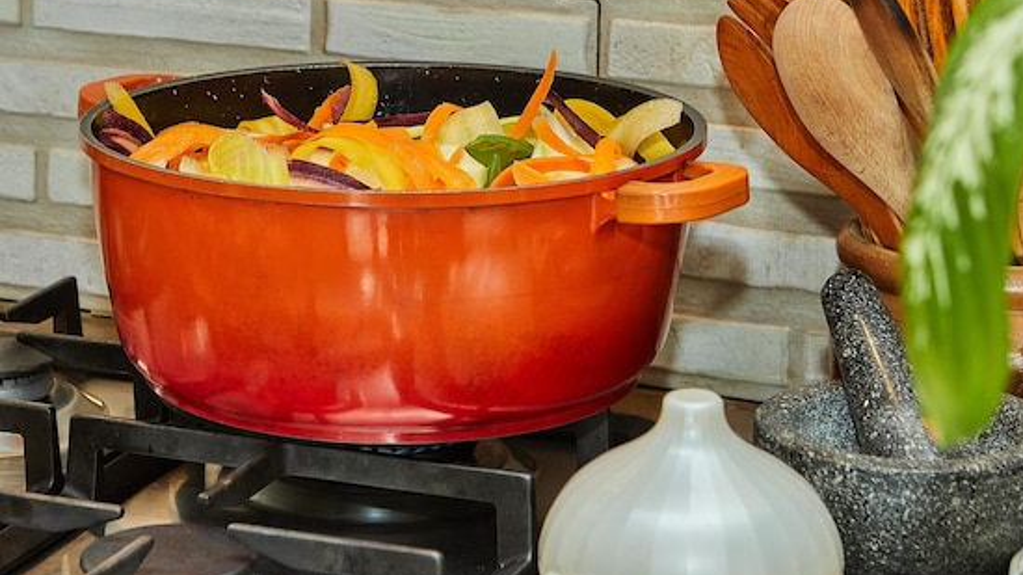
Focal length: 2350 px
**How much distance separates the camera from the stone pestle (mm)?**
1081

**does the wooden spoon at pixel [845, 95] sit closer to the lens than the surface at [90, 15] does**
Yes.

**For this photo, is the surface at [692, 12] or the surface at [229, 157] closer to the camera?**
surface at [229, 157]

**Depth to the surface at [300, 233], please. Give it in mm.**
1059

**Estimate, in the real 3D scene, the distance from the stone pestle at pixel [873, 369] to the wooden spoon at pixel [845, 95]. Give it in mm.**
142

**Now find how far the surface at [300, 233] is from the surface at [90, 15]. Give it in mm.**
477

**distance the surface at [229, 157] and the surface at [692, 12]
Give it in mm.**
343

